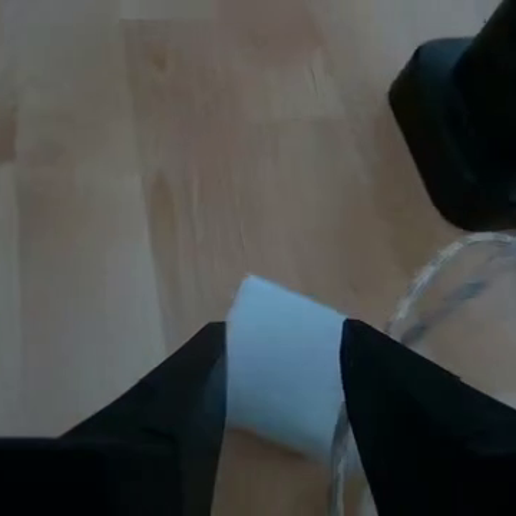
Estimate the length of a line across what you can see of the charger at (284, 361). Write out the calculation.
True size ≈ 4.3 cm
Opposite edges: (283, 444), (286, 288)
Size in the image = √((286 − 283)² + (444 − 288)²) = 156 px
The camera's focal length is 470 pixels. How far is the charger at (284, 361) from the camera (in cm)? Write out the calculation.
Depth = focal length × true size / size in the image = 470 × 4.3 / 156 = 13.0 cm
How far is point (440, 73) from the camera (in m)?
0.18
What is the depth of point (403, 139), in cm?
19.2
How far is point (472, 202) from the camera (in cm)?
16.6
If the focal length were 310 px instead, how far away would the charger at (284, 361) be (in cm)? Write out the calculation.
Depth = focal length × true size / size in the image = 310 × 4.3 / 156 = 8.5 cm
